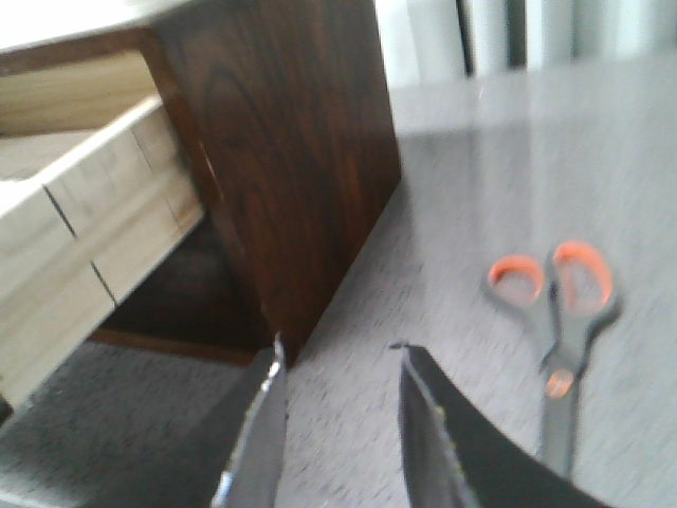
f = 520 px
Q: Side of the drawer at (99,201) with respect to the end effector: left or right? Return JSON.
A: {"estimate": "left"}
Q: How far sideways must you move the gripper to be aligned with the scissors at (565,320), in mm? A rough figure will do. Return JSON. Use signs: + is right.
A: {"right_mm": 128}
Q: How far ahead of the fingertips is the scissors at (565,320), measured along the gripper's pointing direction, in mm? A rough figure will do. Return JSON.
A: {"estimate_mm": 161}
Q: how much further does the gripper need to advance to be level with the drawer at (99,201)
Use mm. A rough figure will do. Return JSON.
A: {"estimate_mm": 111}
